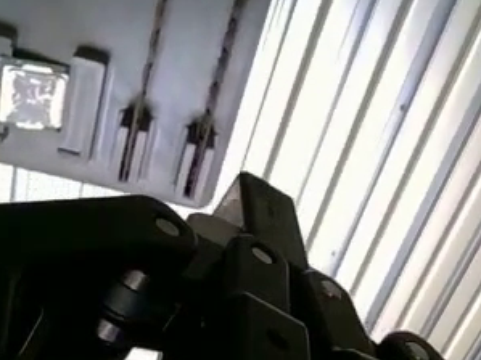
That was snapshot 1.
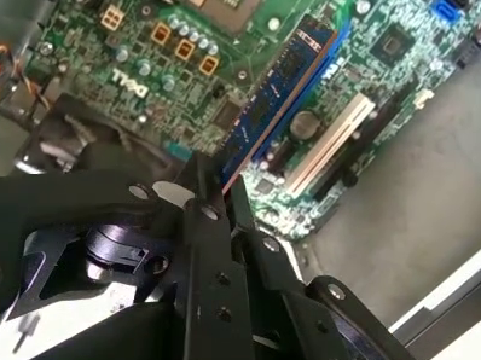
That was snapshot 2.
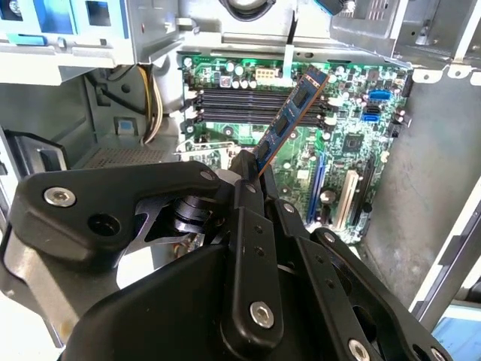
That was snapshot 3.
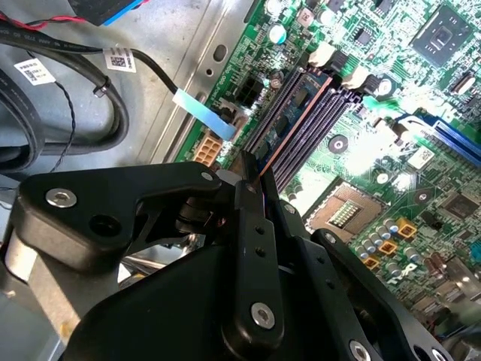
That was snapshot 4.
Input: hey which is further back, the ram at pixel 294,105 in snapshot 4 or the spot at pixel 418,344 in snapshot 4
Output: ram at pixel 294,105 in snapshot 4
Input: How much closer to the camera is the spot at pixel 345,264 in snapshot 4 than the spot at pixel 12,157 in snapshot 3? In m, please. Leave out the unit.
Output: 0.089
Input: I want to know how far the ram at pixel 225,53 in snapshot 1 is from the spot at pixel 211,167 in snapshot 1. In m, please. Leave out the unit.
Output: 0.064
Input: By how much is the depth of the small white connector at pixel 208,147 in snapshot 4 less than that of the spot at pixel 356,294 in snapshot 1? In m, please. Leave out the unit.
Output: 0.240
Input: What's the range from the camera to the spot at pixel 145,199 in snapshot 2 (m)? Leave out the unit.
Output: 0.112
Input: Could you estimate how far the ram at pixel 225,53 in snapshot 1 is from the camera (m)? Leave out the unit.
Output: 0.333
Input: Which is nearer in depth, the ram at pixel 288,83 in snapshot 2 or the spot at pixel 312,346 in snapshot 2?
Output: spot at pixel 312,346 in snapshot 2
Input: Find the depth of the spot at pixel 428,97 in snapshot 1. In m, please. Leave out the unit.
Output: 0.353
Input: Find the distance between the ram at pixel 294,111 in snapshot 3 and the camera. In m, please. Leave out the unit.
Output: 0.136
